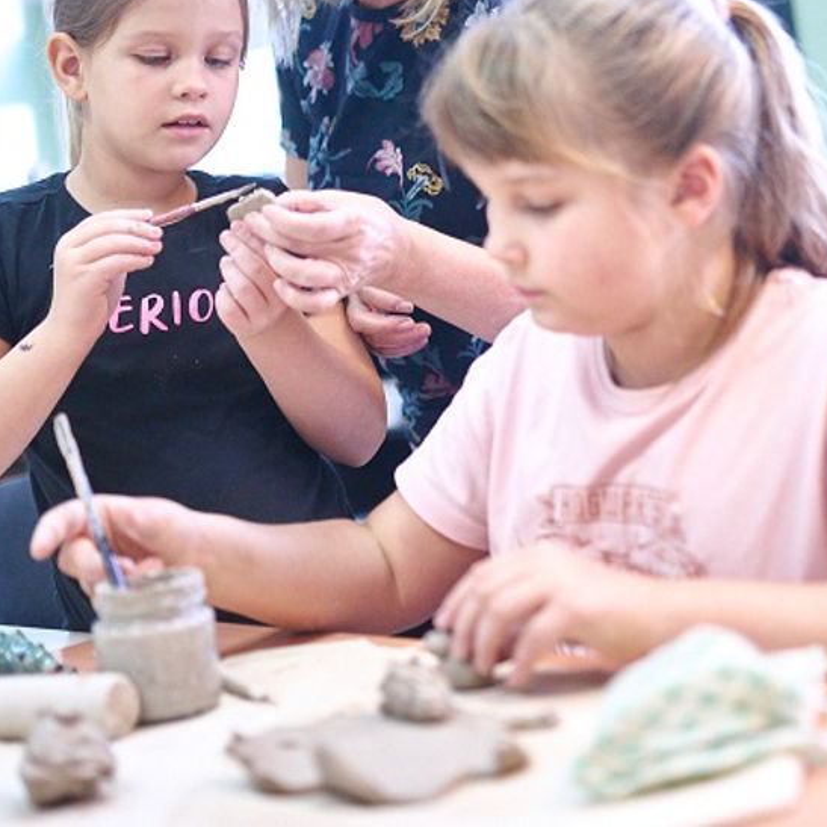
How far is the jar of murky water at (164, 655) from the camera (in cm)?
104.8
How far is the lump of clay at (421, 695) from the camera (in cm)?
91.2
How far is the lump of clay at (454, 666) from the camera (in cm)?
98.7
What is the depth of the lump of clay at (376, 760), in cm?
84.9
